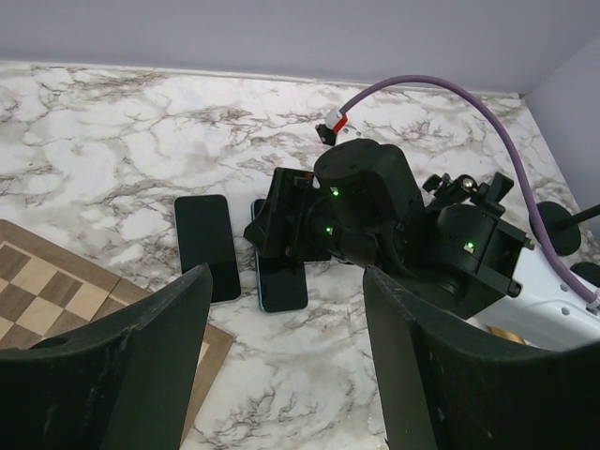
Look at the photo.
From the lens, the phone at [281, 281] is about 48.5 centimeters away.
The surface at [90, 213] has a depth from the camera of 44.8 centimeters.
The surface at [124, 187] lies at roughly 47.3 centimeters from the camera.
